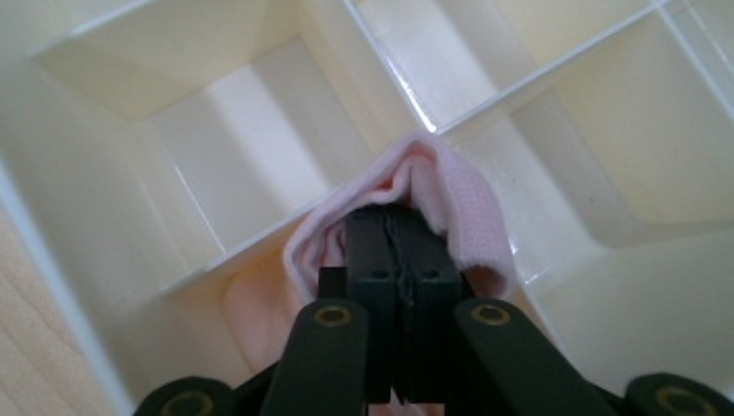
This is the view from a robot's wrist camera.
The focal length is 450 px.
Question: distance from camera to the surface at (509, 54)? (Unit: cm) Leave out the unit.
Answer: 15.4

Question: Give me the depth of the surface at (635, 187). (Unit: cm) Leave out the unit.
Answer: 14.9

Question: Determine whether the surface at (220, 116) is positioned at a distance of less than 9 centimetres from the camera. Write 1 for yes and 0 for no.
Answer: 0

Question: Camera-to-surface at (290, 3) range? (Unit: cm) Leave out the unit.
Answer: 13.2

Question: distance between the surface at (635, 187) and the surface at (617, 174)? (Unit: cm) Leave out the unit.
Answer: 0.7

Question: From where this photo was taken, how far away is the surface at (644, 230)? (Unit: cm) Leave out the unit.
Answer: 15.1

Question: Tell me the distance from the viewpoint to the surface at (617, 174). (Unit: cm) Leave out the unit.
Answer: 15.1

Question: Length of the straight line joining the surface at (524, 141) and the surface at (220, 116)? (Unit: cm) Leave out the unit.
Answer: 9.9

